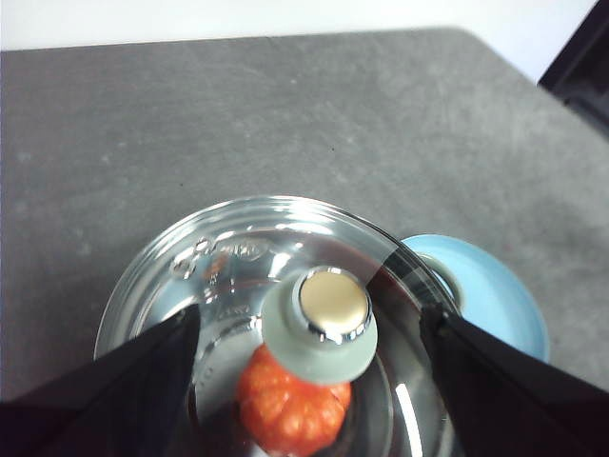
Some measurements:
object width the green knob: 6 centimetres
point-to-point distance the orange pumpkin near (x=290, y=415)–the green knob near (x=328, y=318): 8 centimetres
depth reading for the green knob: 23 centimetres
